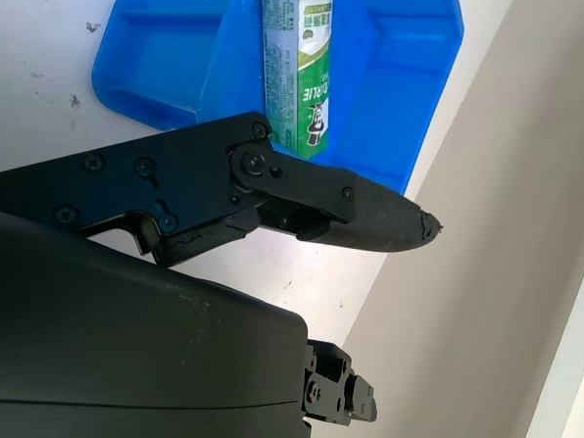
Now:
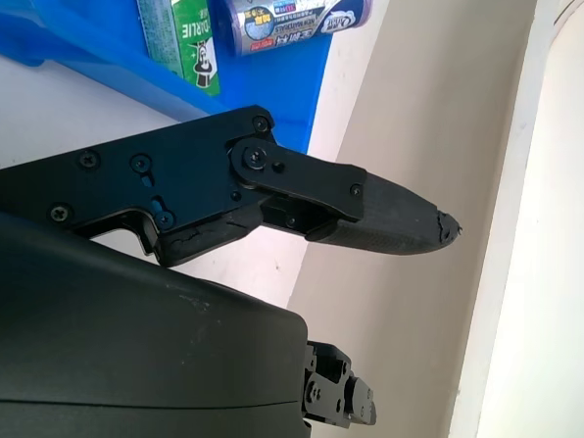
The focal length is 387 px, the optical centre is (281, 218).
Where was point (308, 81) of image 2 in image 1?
[409, 139]
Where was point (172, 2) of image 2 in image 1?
[299, 68]
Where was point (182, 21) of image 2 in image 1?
[305, 85]
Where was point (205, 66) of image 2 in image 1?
[318, 125]
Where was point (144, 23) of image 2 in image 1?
[267, 82]
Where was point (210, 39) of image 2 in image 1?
[326, 100]
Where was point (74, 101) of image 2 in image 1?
hidden
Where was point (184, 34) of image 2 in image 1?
[305, 97]
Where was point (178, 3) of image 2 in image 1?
[304, 69]
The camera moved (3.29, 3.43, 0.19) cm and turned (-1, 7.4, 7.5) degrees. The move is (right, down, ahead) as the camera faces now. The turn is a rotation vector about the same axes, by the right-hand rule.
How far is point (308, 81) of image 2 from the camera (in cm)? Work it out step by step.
Match in image 1: (409, 139)
Lens distortion: small
Corrected for the turn = (409, 139) rotated by (1, -7.4, -7.5) degrees = (345, 122)
Disparity in y = 122 − 81 = 41 px
Pixels from centre = 122 − 218 = -96 px
Depth = (focal length × move down − pixels from centre × move ahead) / disparity = (387 × 3.43 − (-96) × 0.19) / 41 = (1327.41 − (-18.24)) / 41 = 1345.65 / 41 = 32.8 cm
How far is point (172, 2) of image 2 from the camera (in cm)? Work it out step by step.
Match in image 1: (299, 68)
Lens distortion: small
Corrected for the turn = (299, 68) rotated by (1, -7.4, -7.5) degrees = (229, 62)
Disparity in y = 62 − 2 = 60 px
Pixels from centre = 62 − 218 = -156 px
Depth = (focal length × move down − pixels from centre × move ahead) / disparity = (387 × 3.43 − (-156) × 0.19) / 60 = (1327.41 − (-29.64)) / 60 = 1357.05 / 60 = 22.6 cm
